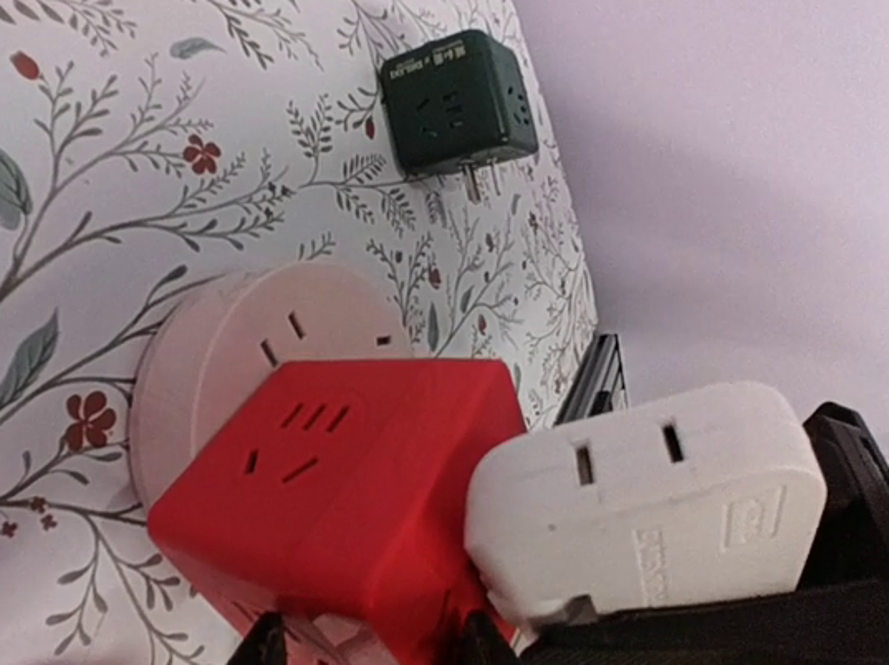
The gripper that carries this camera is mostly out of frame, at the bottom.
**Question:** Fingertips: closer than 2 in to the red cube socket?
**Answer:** Yes.

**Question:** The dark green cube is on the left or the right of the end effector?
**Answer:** Right.

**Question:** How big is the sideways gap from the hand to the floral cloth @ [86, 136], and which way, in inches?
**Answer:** Left: 3.0 in.

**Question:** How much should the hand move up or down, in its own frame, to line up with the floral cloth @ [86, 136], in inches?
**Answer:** Up: 3.3 in.

